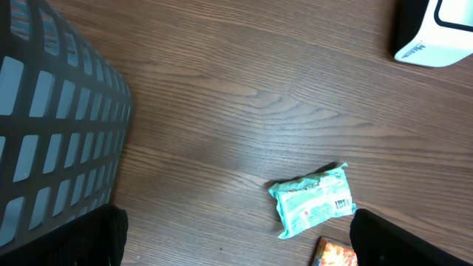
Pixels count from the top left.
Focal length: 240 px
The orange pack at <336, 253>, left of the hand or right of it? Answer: Looks like right.
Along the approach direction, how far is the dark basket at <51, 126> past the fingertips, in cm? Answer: 6.4 cm along the approach axis.
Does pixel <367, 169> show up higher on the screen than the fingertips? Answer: Yes.
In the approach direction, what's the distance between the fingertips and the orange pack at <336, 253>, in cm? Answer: 15.6 cm or so.
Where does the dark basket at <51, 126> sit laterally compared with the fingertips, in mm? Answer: For the dark basket at <51, 126>: 116 mm to the left.
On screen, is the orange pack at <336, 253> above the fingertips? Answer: No.
